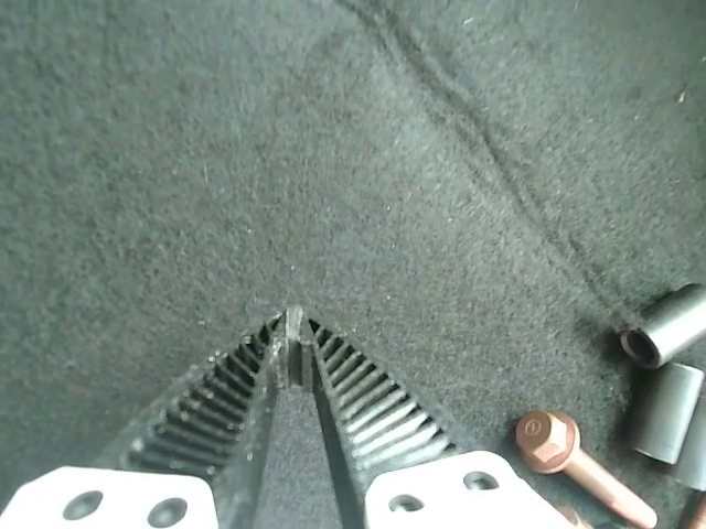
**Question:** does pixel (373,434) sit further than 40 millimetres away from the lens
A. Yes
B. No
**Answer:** A.

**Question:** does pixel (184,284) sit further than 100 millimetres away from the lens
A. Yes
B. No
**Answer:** A.

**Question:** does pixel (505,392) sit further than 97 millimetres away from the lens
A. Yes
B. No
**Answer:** A.

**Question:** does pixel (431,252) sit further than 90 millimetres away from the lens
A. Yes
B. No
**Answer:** A.

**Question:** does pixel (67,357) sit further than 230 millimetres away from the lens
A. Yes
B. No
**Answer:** B.

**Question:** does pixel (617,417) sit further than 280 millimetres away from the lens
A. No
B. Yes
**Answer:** A.

